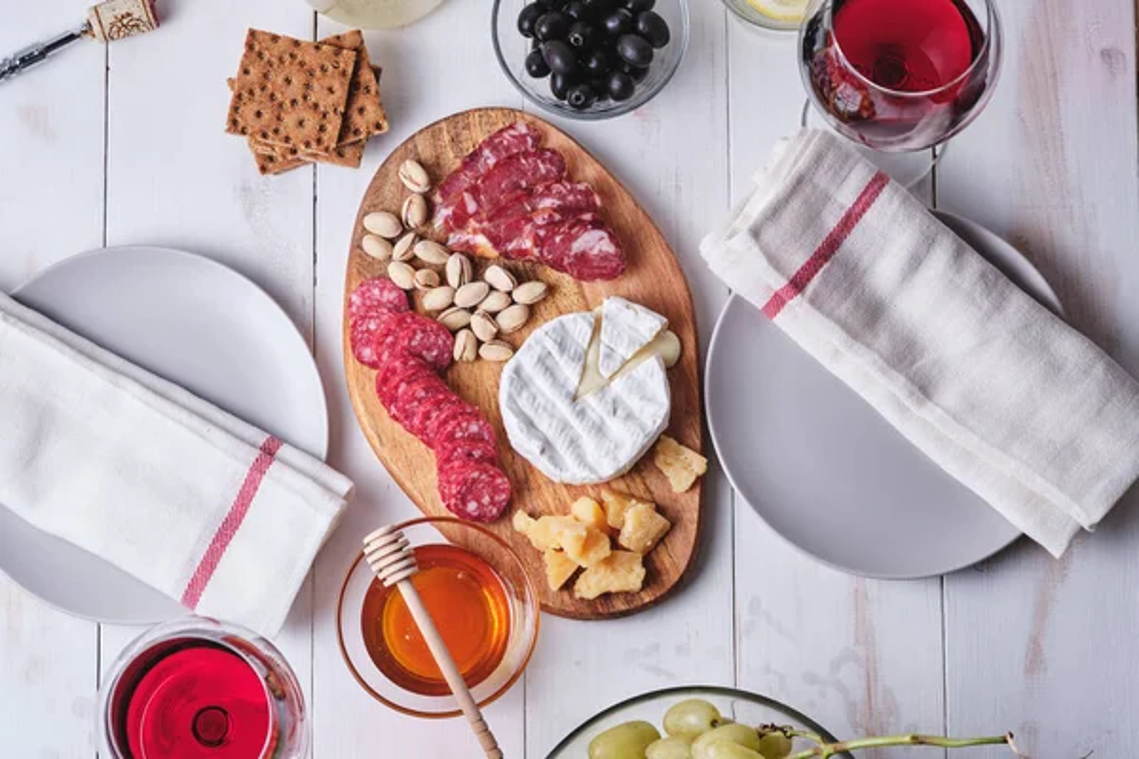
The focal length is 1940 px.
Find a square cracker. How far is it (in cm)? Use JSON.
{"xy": [291, 92], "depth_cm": 124.4}
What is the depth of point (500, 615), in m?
1.213
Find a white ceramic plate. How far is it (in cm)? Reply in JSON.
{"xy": [845, 448], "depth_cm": 121.6}
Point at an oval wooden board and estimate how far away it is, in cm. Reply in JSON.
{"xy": [485, 378], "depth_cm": 123.3}
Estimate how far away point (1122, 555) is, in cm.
122.9
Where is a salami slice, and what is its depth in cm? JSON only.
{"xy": [481, 166], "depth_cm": 123.5}
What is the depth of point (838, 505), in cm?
121.4
